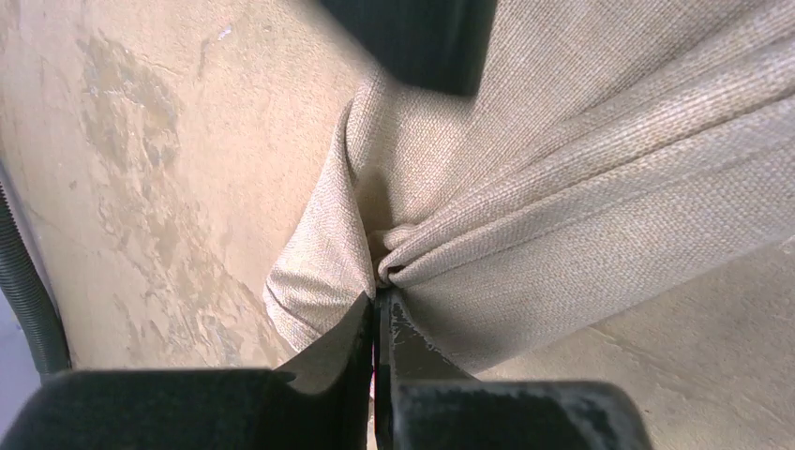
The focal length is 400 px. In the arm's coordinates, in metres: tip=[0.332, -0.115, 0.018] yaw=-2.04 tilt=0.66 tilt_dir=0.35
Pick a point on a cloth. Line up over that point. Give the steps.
Cloth: at (542, 201)
Spot straight below the gripper: (397, 284)
Gap right in the picture ≈ 0.052 m
Gap up in the picture ≈ 0.049 m
Picture right, in the arm's axes = (cos(yaw), sin(yaw)) = (cos(-2.04), sin(-2.04)) = (-0.452, -0.892)
Picture up, in the arm's axes = (-sin(yaw), cos(yaw)) = (0.892, -0.452)
Move = gap right * picture right + gap up * picture up = 0.052 * (-0.452, -0.892) + 0.049 * (0.892, -0.452) = (0.020, -0.069) m
New position = tip + move = (0.332, -0.115) + (0.020, -0.069) = (0.352, -0.184) m
Distance to move = sqrt(0.020^2 + (-0.069)^2) = 0.072 m
Lined up before moving (within 0.02 m)? 0.072 >= 0.02, so no
